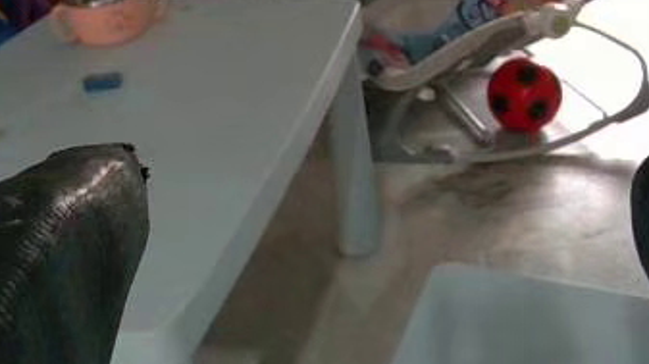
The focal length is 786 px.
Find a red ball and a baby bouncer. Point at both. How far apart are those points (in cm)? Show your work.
Red ball: at (527, 93), depth ≈ 143.4 cm
Baby bouncer: at (513, 27), depth ≈ 137.8 cm
Gap in the image plane ≈ 11.8 cm
Depth gap = 143.4 − 137.8 = 5.6 cm
Distance = √(gap in the image plane² + depth gap²) = √(11.8² + 5.6²) = 13.1 cm
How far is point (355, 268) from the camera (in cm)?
123.6
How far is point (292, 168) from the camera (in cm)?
80.0
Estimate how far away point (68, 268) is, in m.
0.077
